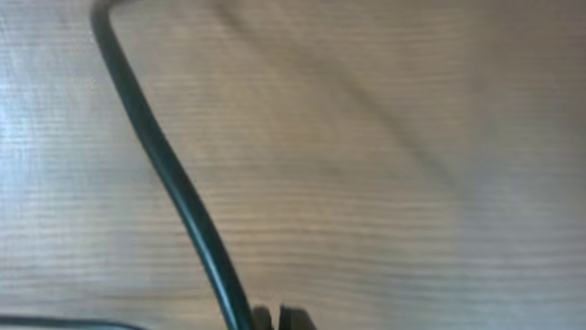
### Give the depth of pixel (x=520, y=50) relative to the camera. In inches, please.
Around 5.4 in

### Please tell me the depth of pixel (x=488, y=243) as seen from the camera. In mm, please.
Around 142 mm

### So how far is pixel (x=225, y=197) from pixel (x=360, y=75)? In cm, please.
Around 5.5 cm

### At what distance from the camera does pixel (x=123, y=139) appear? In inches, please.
Around 5.3 in

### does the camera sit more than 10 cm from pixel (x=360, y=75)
Yes

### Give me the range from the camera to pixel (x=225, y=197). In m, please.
Around 0.137 m

